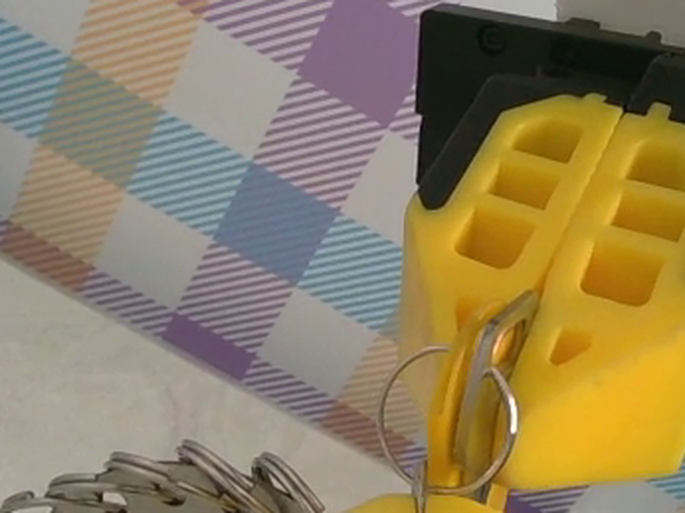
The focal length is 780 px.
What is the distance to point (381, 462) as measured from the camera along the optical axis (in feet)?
2.33

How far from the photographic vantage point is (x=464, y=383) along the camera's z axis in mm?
97

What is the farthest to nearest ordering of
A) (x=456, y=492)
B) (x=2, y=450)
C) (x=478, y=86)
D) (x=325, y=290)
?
(x=325, y=290)
(x=2, y=450)
(x=478, y=86)
(x=456, y=492)

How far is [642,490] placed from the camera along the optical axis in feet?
2.45

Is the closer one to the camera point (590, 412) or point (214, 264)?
point (590, 412)

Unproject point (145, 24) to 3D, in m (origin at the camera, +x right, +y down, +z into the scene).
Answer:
(-0.161, -0.192, 0.655)

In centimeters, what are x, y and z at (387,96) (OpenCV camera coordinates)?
(3.8, -13.3, 64.1)

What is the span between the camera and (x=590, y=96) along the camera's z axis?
0.13 meters

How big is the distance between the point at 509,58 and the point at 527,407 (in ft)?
0.27

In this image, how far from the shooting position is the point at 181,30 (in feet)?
2.14

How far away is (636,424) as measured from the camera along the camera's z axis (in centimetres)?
10.6

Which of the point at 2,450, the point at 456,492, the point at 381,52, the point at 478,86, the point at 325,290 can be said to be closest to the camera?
the point at 456,492

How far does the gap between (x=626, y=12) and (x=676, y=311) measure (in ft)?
0.26

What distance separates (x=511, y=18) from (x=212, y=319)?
63.3 centimetres

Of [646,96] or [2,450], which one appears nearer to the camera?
[646,96]

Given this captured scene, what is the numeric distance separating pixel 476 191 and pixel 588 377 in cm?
3.7

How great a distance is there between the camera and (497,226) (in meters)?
0.12

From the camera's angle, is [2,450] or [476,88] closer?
[476,88]

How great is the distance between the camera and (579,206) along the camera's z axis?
117 mm

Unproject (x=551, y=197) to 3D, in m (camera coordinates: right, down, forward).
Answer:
(0.033, -0.010, 0.122)

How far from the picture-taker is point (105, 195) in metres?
0.73

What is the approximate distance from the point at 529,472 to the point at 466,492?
12 millimetres

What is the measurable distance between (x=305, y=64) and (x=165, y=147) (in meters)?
0.15
